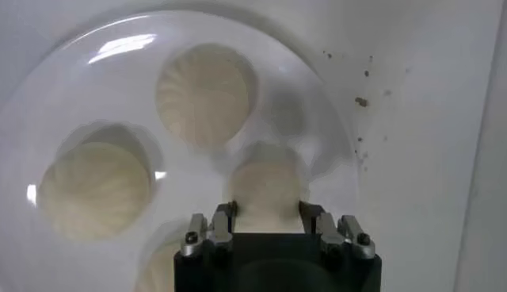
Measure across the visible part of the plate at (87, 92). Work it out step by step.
Real size ≈ 18.7 cm
Edges: (111, 22), (182, 227)
Apparent size = √((182 - 111)² + (227 - 22)²) = 217 px
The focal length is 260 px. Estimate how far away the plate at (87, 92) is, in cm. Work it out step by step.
Depth = focal length × real size / apparent size = 260 × 18.7 / 217 = 22.4 cm
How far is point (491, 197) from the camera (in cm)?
29.6
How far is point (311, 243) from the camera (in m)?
0.15
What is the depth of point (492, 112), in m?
0.29
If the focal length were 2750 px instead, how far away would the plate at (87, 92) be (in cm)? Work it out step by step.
Depth = focal length × real size / apparent size = 2750 × 18.7 / 217 = 237.0 cm
